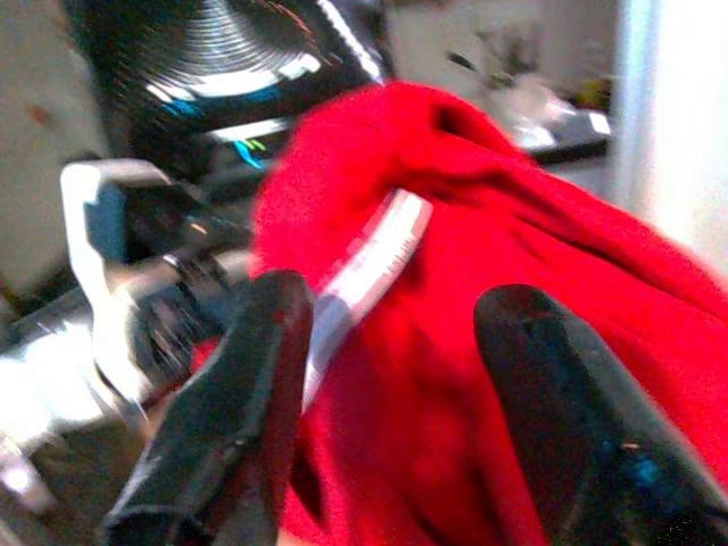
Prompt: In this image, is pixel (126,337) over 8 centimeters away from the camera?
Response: yes

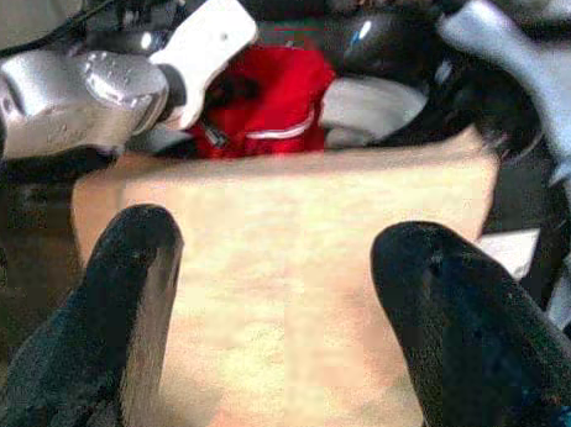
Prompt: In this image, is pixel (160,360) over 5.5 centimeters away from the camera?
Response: yes

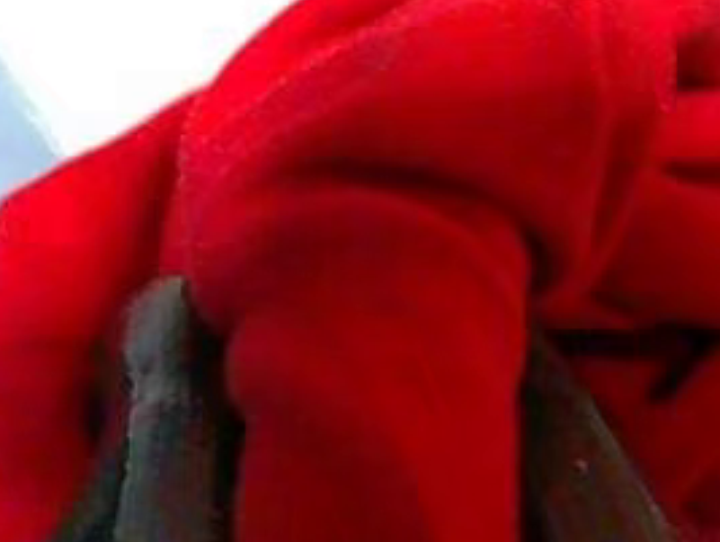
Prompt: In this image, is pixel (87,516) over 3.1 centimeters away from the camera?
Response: yes

